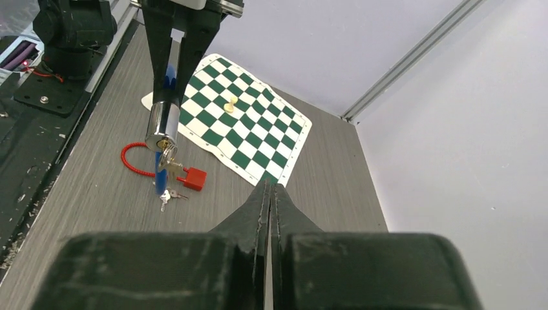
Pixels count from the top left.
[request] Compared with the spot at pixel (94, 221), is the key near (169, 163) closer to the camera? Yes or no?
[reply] Yes
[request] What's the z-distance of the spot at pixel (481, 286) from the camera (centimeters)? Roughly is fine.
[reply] 54 cm
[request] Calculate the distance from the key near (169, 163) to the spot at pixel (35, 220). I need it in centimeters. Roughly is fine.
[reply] 24 cm
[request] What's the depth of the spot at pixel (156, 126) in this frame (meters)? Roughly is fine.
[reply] 0.23 m
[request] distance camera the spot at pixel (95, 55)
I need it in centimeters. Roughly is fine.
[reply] 52 cm
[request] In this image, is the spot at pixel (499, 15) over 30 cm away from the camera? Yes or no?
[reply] Yes
